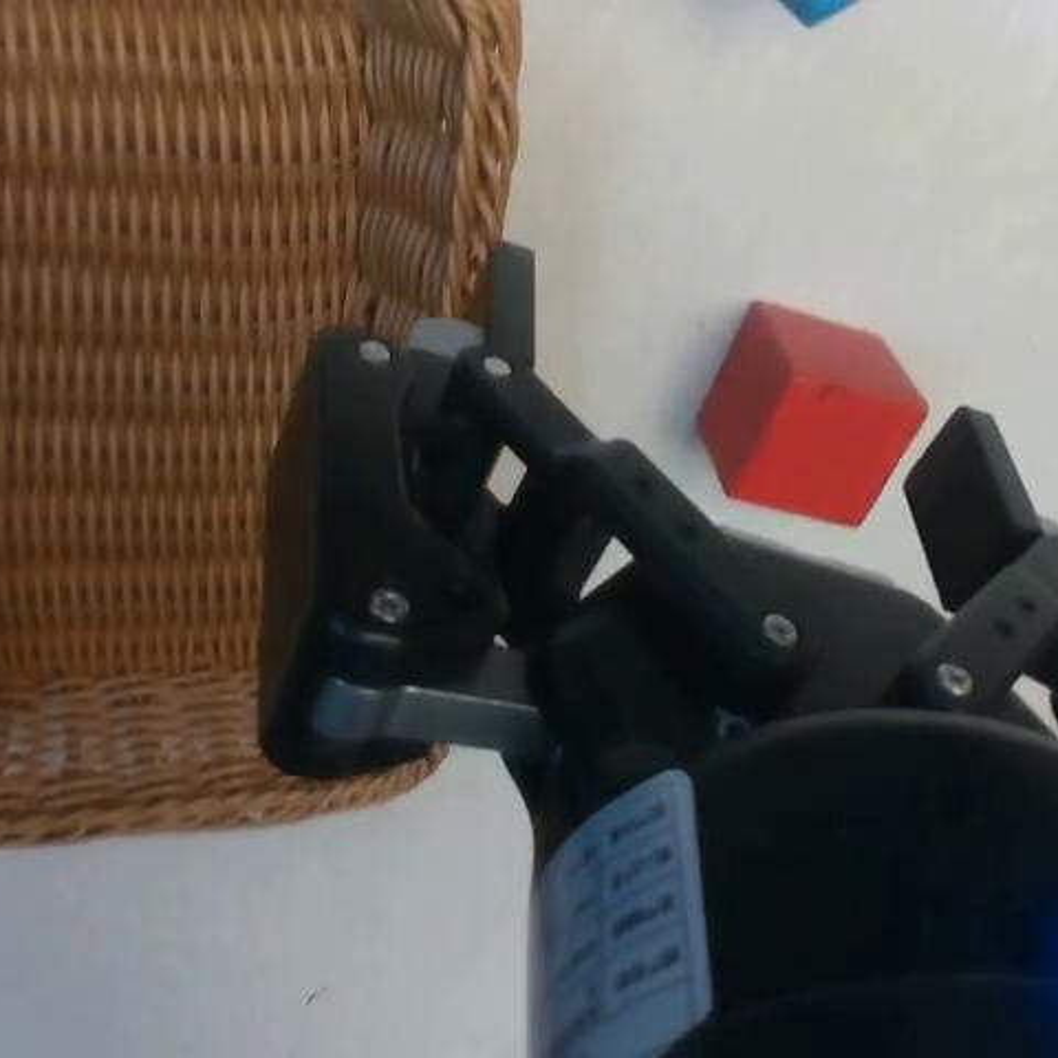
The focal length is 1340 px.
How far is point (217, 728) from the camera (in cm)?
47.6
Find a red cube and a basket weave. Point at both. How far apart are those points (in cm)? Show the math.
Red cube: pixel (812, 413), depth ≈ 41.3 cm
Basket weave: pixel (126, 199), depth ≈ 37.9 cm
Difference across the image ≈ 20.7 cm
Depth difference = 41.3 - 37.9 = 3.4 cm
Distance = √(difference across the image² + depth difference²) = √(20.7² + 3.4²) = 21.0 cm
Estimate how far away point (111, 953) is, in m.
0.59
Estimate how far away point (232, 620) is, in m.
0.47
